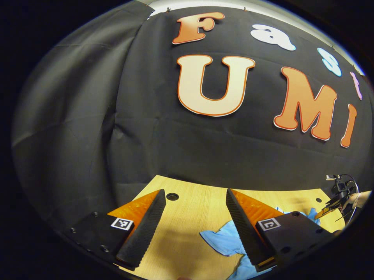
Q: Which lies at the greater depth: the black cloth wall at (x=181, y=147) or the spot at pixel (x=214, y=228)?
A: The black cloth wall at (x=181, y=147)
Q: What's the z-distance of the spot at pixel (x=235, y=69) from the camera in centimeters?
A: 39.8 cm
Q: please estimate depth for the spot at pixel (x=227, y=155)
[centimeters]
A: 51.7 cm
